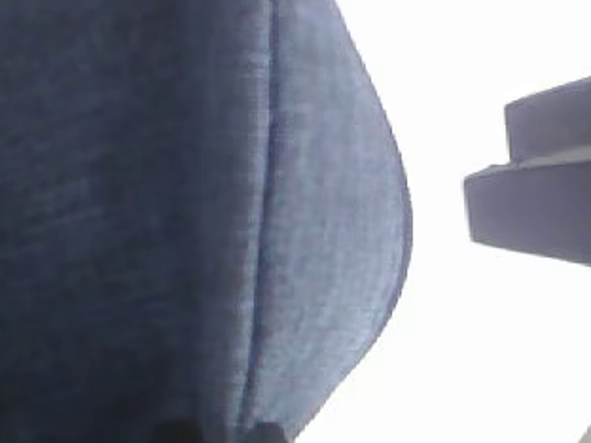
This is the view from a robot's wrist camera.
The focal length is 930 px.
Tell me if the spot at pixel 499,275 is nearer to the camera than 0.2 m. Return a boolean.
False
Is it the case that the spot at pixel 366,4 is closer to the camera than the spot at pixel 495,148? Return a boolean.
True
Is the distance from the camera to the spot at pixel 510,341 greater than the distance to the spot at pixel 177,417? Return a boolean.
True
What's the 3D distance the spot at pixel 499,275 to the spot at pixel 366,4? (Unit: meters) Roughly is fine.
0.17 m
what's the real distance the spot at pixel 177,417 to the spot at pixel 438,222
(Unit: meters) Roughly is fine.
0.37 m
